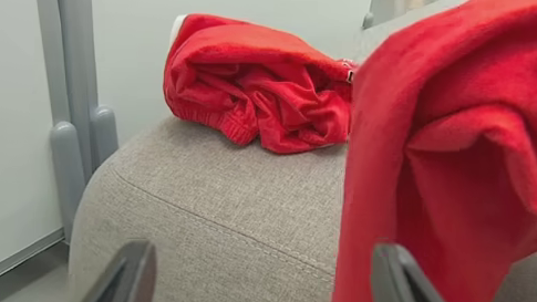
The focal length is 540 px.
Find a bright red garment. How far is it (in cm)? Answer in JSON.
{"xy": [254, 85], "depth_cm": 42.0}
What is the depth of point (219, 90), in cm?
43.0
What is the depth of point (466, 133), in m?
0.185
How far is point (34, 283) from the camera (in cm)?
78.5
